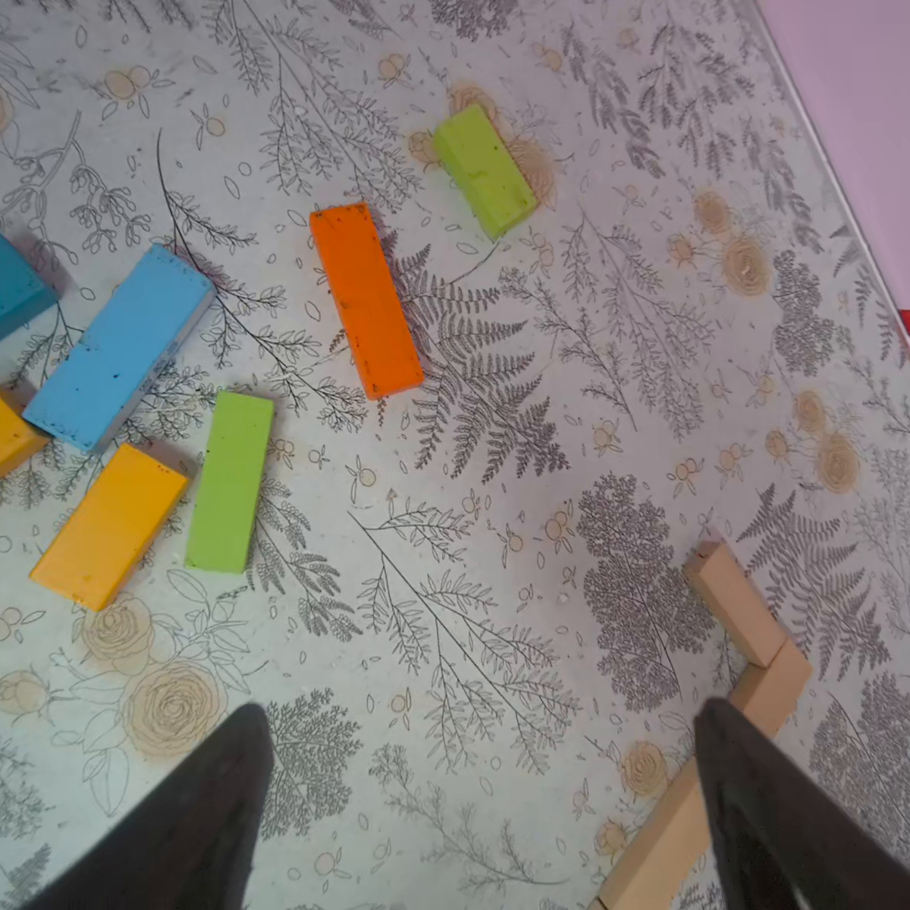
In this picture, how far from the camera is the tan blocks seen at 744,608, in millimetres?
314mm
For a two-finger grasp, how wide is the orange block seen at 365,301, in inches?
1.2in
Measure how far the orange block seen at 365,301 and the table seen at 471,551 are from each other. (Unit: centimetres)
13.3cm
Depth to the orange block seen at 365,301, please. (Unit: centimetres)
25.6cm
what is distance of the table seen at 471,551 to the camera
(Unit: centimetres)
27.7cm
